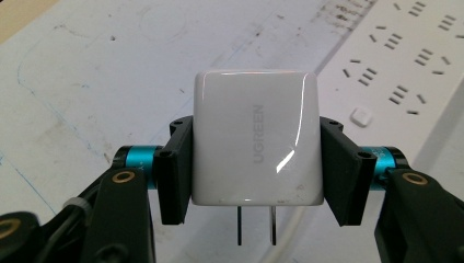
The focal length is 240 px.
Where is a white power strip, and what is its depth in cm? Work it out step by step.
Position in the image: (392, 73)
Edge pixels: (356, 29), (450, 104)
Size in pixels = √((450 − 356)² + (104 − 29)²) = 120 px
Physical size ≈ 8.9 cm
Distance = focal length × physical size ÷ size in pixels = 240 × 8.9 ÷ 120 = 17.8 cm
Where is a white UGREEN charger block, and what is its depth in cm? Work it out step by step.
Position in the image: (258, 164)
Edge pixels: (257, 71), (257, 205)
Size in pixels = 205 − 71 = 134 px
Physical size ≈ 5.1 cm
Distance = focal length × physical size ÷ size in pixels = 240 × 5.1 ÷ 134 = 9.1 cm
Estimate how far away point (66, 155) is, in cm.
20.5
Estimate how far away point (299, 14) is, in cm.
24.2
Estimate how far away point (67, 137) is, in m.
0.211
